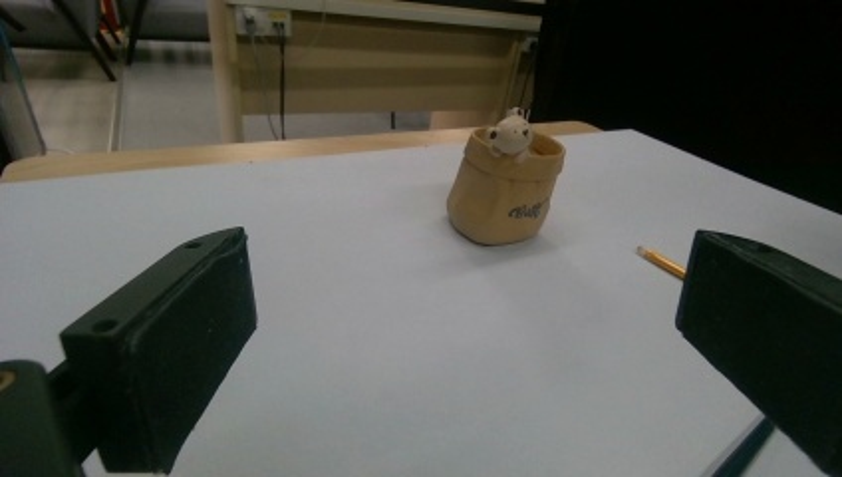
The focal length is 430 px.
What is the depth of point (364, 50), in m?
1.59
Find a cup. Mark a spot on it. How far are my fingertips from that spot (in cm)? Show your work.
Where the fingertips would meet: pixel (459, 246), depth ≈ 11.2 cm
Cup: pixel (507, 189), depth ≈ 31.8 cm
Forward = object depth − fingertip depth = 31.8 − 11.2 = 20.6 cm
Right of the fingertips ≈ 5.4 cm
Down from the fingertips ≈ -3.8 cm
Straight-line distance = √(forward² + right² + down²) = √(20.6² + 5.4² + (-3.8)²) = 21.6 cm
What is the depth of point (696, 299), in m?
0.09
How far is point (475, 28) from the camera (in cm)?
175.7
